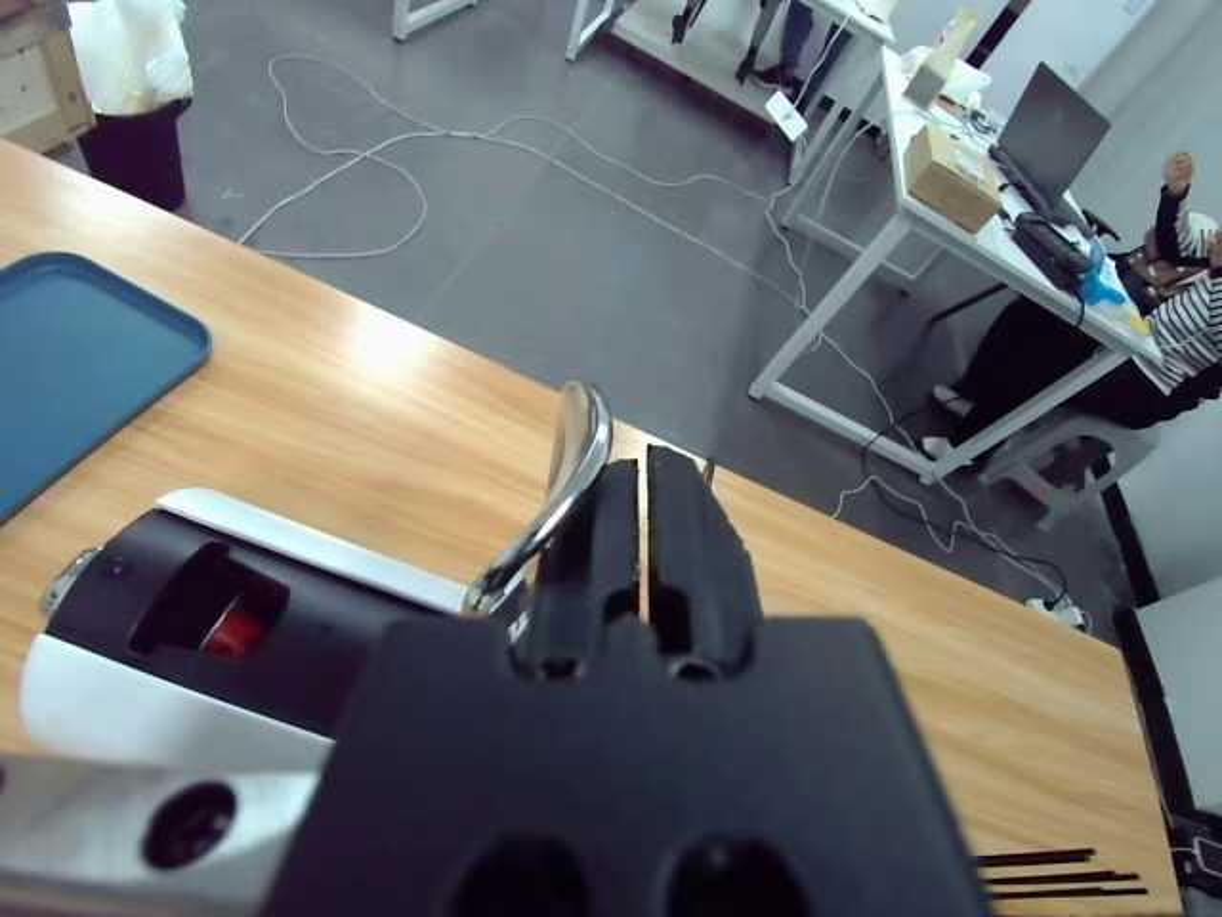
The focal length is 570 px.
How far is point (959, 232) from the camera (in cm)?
133.7
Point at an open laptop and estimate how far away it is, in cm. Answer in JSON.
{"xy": [1053, 132], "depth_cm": 161.2}
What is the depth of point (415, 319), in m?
1.551
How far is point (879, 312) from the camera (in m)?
2.616
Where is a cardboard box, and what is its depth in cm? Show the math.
Pixel: (951, 167)
Edges: (907, 149), (999, 208)
Span in the image = √((999 − 907)² + (208 − 149)²) = 109 px
Actual span ≈ 25.9 cm
Distance from the camera = focal length × actual span ÷ span in the image = 570 × 25.9 ÷ 109 = 135.4 cm
